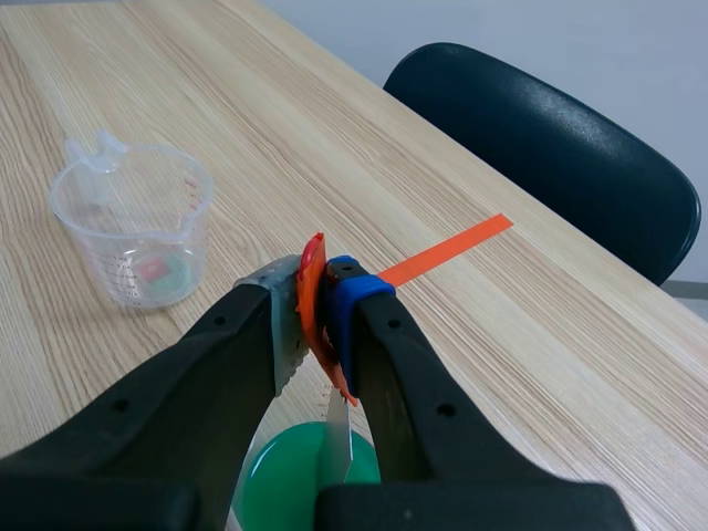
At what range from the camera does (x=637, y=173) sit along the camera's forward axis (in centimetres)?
46.1

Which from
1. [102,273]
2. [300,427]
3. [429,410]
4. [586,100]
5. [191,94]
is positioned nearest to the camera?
[429,410]

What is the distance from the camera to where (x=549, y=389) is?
32.4cm

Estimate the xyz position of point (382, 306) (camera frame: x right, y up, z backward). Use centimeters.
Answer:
(0.5, -1.0, -9.6)

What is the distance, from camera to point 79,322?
0.296 meters

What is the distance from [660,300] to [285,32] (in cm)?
64.3

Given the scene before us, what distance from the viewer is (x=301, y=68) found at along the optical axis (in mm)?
615

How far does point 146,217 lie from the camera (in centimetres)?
35.6

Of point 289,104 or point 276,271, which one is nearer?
point 276,271

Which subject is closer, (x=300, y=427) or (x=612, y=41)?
(x=300, y=427)

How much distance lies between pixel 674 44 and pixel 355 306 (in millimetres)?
1087

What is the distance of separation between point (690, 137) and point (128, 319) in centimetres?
124.3

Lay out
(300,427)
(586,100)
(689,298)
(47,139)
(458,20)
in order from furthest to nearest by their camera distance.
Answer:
(689,298), (586,100), (458,20), (47,139), (300,427)

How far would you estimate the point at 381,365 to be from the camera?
0.274 ft

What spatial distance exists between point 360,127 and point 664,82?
792mm

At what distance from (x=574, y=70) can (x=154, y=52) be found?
2.615 ft

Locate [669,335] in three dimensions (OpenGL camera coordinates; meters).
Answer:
(0.278, -0.065, -0.384)

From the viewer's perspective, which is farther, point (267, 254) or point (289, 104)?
point (289, 104)

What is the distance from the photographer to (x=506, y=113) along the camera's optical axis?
1.784 ft

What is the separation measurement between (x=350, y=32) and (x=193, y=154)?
0.521m

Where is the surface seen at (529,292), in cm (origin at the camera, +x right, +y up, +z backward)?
(15.2, -2.6, -39.0)

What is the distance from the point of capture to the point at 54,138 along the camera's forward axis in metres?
0.423

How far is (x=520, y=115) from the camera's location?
53.5 centimetres
